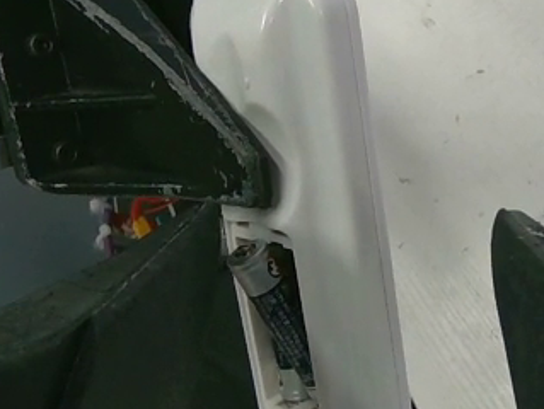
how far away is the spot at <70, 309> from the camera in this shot 9.2 cm.
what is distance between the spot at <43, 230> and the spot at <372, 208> 49.3 cm.
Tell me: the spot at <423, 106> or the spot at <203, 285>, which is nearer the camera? The spot at <203, 285>.
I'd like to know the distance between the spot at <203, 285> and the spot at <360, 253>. 3.4 cm.
